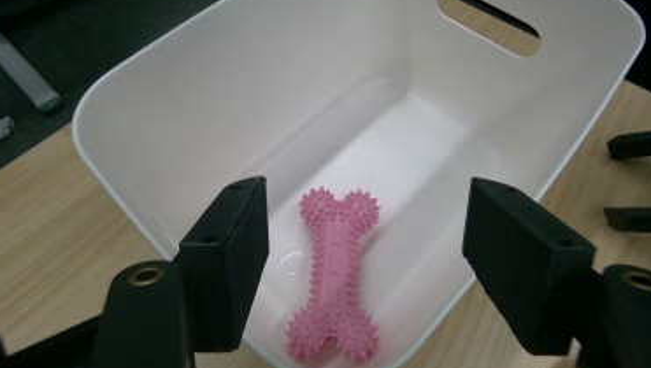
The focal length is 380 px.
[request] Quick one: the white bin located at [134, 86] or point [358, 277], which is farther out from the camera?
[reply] Point [358, 277].
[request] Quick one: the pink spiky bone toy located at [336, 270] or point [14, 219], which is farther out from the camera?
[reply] Point [14, 219].
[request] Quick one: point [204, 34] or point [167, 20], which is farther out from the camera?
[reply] Point [167, 20].
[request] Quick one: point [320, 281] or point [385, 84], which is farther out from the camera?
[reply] Point [385, 84].
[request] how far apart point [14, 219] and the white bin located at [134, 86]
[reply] 20.2 cm.
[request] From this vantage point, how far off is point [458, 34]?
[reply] 29.0 cm.
